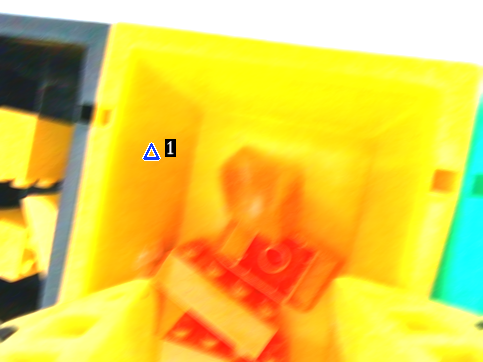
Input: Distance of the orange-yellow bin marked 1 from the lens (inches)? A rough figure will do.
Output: 5 inches
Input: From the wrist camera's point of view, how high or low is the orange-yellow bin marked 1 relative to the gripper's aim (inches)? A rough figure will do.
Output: up by 1 inch
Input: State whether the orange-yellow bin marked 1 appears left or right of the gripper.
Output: left
